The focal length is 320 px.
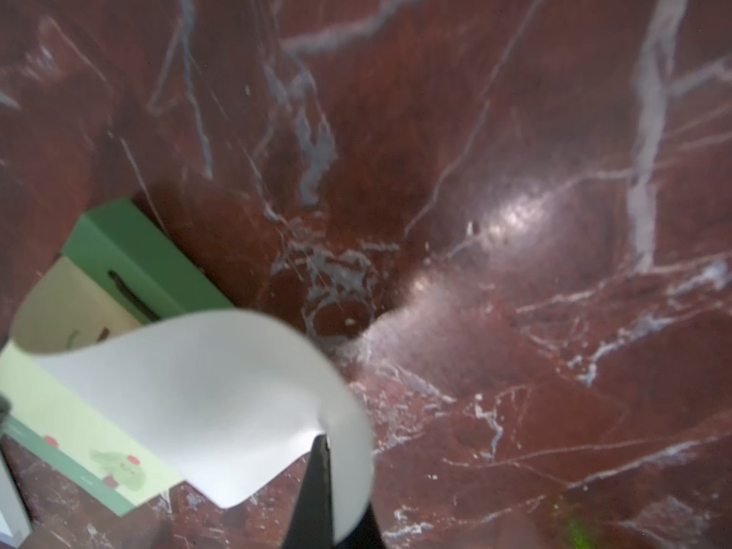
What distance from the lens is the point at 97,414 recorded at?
0.412 feet

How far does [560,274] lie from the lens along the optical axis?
10.1cm

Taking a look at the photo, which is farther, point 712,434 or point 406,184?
point 712,434

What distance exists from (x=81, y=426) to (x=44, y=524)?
181mm

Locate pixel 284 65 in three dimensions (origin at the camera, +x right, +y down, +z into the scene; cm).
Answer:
(-2.1, -4.9, 7.9)

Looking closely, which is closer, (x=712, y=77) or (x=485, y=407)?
(x=712, y=77)

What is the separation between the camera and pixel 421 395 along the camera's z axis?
127mm

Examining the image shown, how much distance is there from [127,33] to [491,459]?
7.15 inches

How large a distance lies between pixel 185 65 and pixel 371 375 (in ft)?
0.36

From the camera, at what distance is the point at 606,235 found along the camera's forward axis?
95 mm

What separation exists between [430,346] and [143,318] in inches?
3.76

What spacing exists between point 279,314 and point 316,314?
0.01 meters

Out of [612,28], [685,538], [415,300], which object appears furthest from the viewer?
[685,538]

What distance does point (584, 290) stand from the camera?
0.10 meters

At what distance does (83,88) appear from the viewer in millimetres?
83

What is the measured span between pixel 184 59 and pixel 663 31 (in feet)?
0.36

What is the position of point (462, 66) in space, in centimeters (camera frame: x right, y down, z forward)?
(2.2, -4.6, 7.8)

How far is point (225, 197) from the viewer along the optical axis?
96mm

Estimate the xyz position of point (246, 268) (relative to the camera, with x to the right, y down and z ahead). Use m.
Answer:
(-0.041, -0.002, 0.107)

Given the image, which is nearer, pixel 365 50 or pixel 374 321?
pixel 365 50

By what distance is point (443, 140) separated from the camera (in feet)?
0.28

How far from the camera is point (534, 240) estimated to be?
97mm

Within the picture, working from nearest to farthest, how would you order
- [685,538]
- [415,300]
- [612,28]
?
[612,28] < [415,300] < [685,538]
